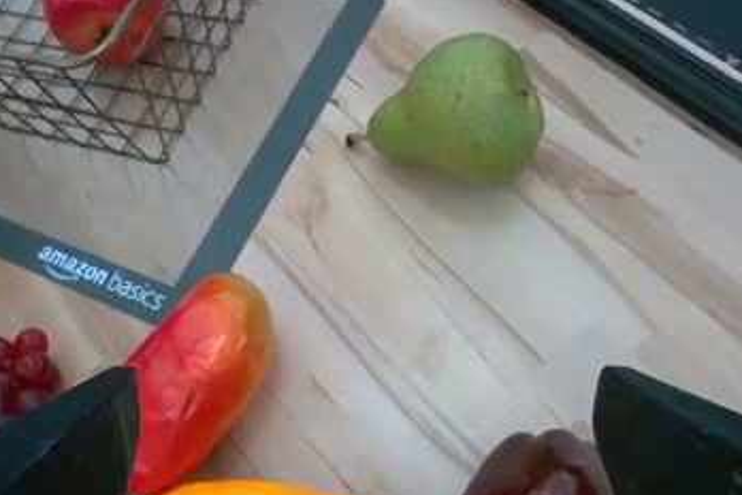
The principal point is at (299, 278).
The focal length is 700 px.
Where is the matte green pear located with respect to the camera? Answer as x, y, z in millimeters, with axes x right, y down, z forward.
(78, -79, 357)
